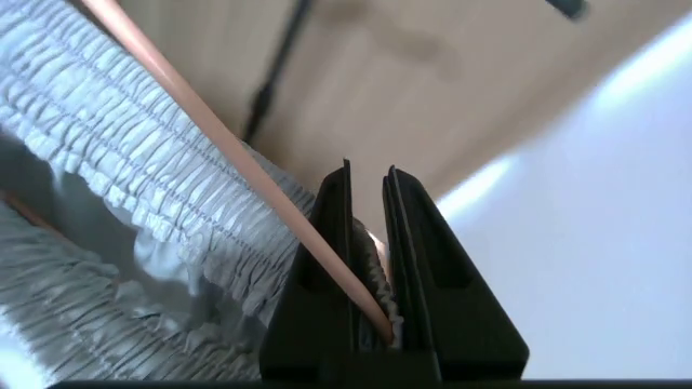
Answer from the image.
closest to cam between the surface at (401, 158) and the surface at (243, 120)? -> surface at (243, 120)
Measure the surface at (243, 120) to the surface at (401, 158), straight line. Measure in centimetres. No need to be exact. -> 53
